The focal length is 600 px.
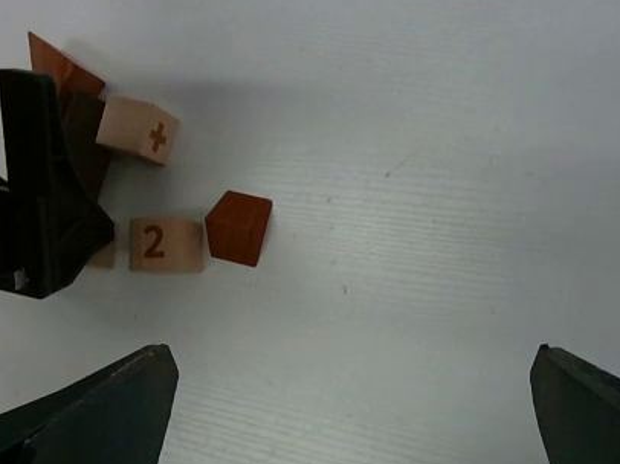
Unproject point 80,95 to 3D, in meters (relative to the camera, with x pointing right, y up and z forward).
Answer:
(-0.132, 0.078, 0.360)

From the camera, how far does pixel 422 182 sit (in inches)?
12.95

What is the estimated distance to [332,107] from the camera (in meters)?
0.348

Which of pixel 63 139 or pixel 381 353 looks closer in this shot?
pixel 63 139

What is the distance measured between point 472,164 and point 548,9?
9.2 cm

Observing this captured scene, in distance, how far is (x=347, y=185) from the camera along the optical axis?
340 millimetres

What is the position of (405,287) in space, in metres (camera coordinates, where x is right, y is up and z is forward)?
(0.052, -0.030, 0.324)

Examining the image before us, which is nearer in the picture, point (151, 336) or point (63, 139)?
point (63, 139)

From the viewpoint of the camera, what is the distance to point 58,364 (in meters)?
0.374

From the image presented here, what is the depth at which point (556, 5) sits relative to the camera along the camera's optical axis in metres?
0.322

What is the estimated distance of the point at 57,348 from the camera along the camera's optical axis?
375 millimetres

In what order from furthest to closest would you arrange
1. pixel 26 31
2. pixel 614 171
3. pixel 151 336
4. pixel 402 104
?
1. pixel 26 31
2. pixel 151 336
3. pixel 402 104
4. pixel 614 171

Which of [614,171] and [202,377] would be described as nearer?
[614,171]

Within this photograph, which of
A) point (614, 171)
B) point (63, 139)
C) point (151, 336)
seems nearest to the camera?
point (63, 139)

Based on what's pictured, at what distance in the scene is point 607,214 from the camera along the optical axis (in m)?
0.302

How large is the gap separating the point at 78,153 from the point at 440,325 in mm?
228

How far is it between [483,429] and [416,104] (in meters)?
0.180

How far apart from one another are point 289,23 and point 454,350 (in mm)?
210

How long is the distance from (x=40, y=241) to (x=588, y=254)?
26.4 cm

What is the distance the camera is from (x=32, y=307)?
1.258ft

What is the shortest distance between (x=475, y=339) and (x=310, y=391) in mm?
95

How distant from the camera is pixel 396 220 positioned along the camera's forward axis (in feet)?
1.083

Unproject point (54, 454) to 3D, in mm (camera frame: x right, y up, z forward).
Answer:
(-39, -34, 92)
